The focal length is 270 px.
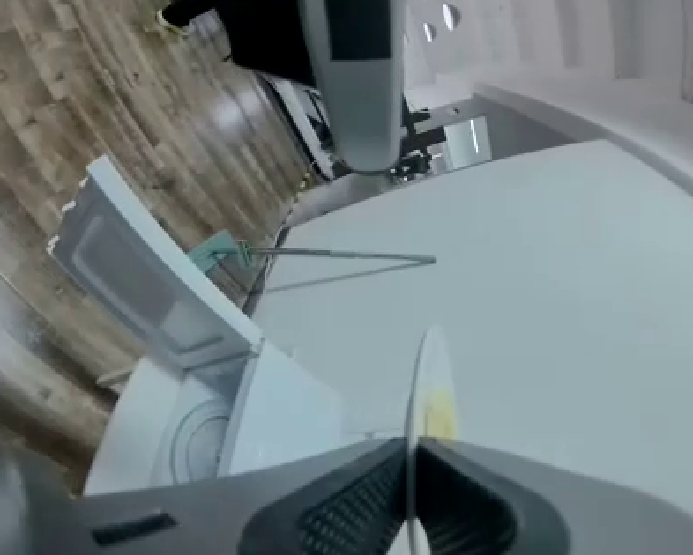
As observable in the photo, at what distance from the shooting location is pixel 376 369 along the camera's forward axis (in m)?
0.686

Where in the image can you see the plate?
(425,381)

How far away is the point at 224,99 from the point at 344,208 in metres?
1.133

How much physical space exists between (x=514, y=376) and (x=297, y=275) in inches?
39.27

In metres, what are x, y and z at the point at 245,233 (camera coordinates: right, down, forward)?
(-0.584, -0.255, 1.568)

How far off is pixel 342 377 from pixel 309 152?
2202 millimetres

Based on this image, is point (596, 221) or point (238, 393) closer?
point (238, 393)

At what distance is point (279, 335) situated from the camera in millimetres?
1000

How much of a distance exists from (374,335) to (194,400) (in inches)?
19.23

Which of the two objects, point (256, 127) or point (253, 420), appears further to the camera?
point (256, 127)

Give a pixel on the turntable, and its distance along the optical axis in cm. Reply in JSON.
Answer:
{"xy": [198, 441], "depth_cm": 44.9}

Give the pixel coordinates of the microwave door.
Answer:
[136,266]

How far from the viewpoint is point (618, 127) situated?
0.893 m

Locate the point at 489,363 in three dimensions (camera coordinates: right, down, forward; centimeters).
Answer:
(32.6, 20.2, 53.6)

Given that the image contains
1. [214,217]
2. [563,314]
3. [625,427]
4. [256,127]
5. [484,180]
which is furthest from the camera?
[256,127]

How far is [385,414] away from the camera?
22.69 inches

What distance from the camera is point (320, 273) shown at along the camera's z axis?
3.833 feet

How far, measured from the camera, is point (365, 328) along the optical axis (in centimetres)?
81.2

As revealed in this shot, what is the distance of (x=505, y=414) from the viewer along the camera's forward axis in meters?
0.438

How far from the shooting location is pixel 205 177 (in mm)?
1409
